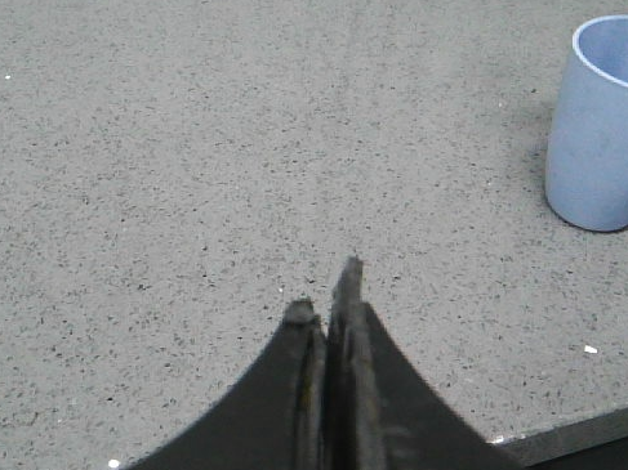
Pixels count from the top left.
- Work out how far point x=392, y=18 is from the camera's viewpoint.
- 0.553 m
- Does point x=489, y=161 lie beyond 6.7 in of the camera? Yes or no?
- yes
